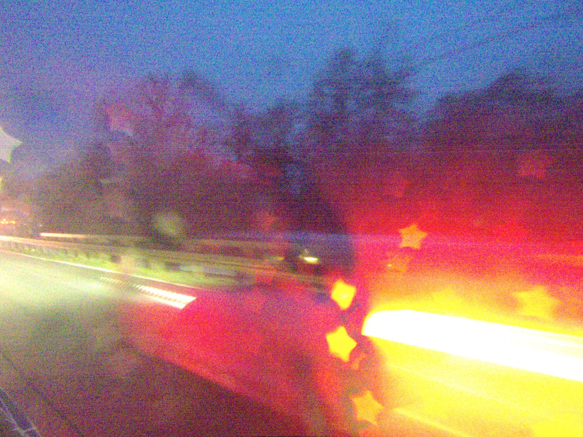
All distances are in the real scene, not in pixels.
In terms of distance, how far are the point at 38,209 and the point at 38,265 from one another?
2792cm

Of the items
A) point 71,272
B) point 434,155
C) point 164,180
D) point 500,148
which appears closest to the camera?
point 71,272

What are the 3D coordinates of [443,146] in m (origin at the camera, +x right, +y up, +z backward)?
(9.35, 4.32, -22.46)

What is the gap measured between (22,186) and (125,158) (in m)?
31.6

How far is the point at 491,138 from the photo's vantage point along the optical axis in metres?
21.8

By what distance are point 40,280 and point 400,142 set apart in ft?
66.9

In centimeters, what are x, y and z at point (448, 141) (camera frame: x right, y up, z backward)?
(923, 437, -2141)

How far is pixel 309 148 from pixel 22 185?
107 ft

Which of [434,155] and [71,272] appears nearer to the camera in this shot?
[71,272]

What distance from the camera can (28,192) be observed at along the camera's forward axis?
3619 centimetres

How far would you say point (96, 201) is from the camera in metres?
69.4

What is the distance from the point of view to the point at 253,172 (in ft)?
183

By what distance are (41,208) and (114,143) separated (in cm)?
2966

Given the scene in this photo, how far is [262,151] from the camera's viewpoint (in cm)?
5057

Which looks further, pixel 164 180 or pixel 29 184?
pixel 164 180

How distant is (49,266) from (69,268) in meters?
1.37

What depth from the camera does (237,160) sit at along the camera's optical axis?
52204 mm

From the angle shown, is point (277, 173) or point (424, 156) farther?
point (277, 173)

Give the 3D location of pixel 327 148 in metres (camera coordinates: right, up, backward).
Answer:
(4.64, 8.92, -47.51)

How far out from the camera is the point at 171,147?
62.4 m

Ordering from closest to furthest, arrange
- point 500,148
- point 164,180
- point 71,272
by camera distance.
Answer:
point 71,272, point 500,148, point 164,180

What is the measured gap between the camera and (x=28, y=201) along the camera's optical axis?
36183mm

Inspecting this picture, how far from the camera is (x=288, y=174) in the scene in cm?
5639
